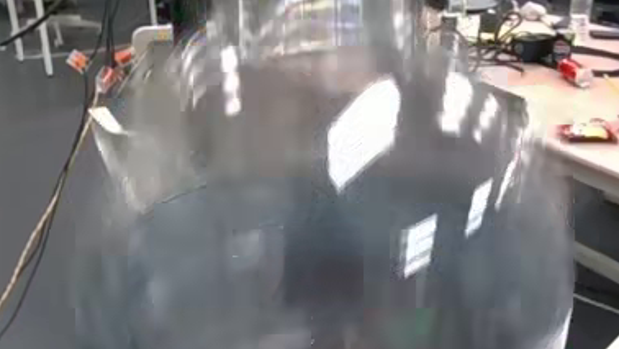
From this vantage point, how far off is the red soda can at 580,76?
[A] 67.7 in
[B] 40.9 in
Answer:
A
